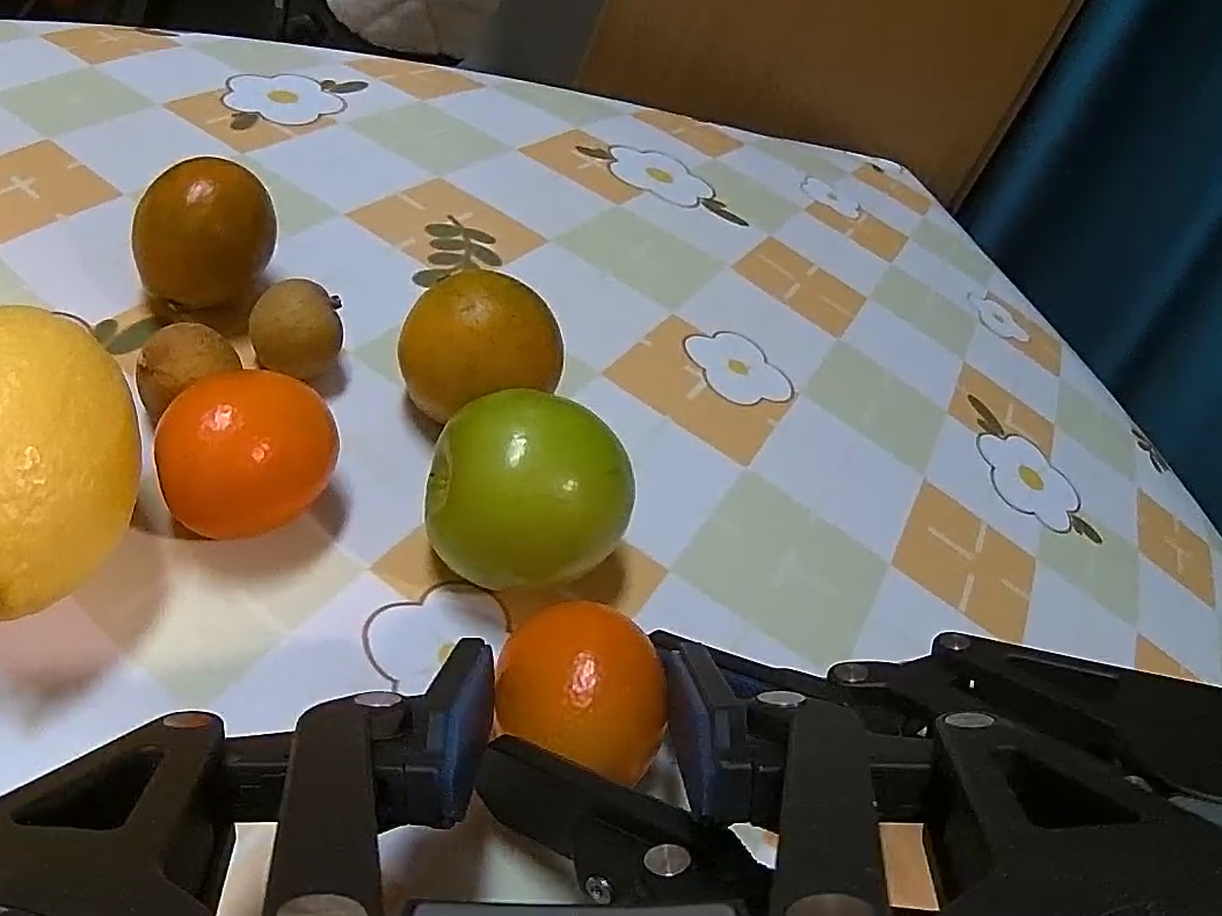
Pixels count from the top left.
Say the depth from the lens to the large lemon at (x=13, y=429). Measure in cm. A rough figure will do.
The large lemon at (x=13, y=429) sits about 13 cm away.

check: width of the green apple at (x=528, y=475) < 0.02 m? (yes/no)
no

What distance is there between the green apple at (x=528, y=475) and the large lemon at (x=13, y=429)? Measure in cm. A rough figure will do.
~10 cm

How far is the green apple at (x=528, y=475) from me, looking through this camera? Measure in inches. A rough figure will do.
It's about 7 in away.

